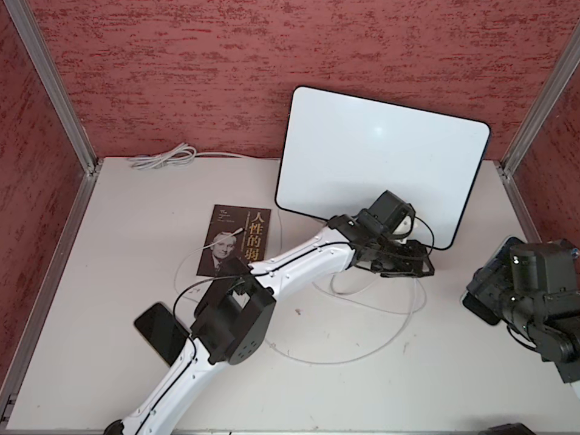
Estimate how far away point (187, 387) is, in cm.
62.0
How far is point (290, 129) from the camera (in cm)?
98.4
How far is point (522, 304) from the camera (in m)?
0.581
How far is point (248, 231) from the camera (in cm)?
106.7
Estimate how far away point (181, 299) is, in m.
0.565
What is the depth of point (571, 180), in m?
1.020
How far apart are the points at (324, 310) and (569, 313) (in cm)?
51.5
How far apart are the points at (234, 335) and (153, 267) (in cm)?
48.3
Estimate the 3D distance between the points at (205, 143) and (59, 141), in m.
0.370
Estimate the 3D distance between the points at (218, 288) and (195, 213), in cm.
53.4
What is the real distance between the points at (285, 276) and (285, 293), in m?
0.023
